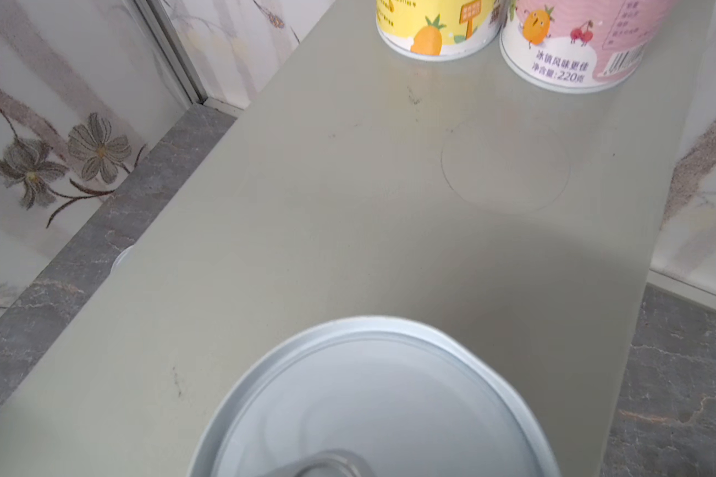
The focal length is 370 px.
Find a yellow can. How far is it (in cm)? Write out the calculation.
Position in the image: (440, 7)
Opposite edges: (377, 14), (502, 14)
Size in pixels = 502 − 377 = 125 px
True size ≈ 6.8 cm
Depth = focal length × true size / size in pixels = 370 × 6.8 / 125 = 20.1 cm
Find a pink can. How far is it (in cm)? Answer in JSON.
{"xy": [587, 17], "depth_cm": 16.2}
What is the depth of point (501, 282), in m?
0.16
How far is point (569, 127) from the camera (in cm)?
18.5
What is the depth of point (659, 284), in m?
0.53
